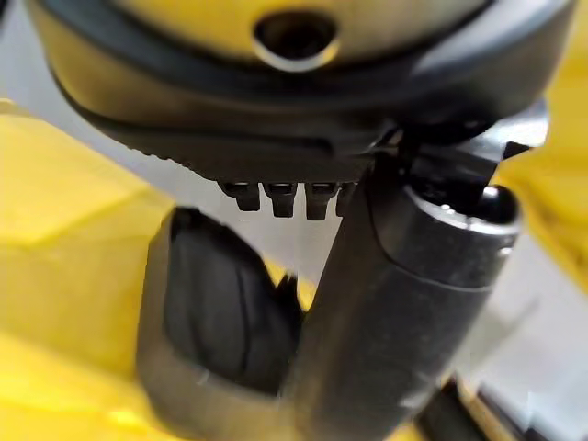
Please report the distance between the lens and the spot at pixel (209, 294). Measure in centimeters. Tell me briefly. About 12.3 centimeters from the camera.
Are the camera and the spot at pixel (206, 324) less than 5.1 centimeters apart? Write 1 for yes and 0 for no. 0
Depth comparison between the spot at pixel (81, 96) and the spot at pixel (236, 260): which is farther? Answer in a sentence. The spot at pixel (236, 260) is farther.
Let me know the depth of the spot at pixel (253, 414). Measure in centimeters. Tell me briefly. Approximately 10.7 centimeters.
